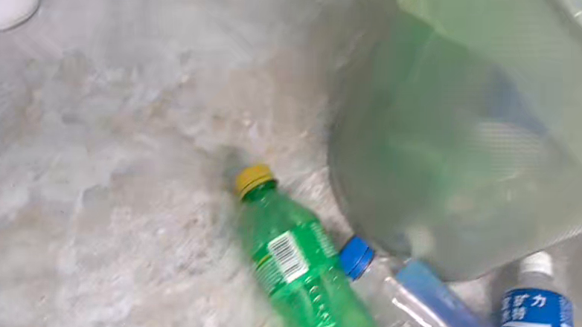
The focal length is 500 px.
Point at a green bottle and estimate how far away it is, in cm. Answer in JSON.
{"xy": [290, 250], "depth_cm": 35.9}
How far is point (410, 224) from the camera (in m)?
0.405
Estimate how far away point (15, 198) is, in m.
0.356
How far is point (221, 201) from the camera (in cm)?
41.7
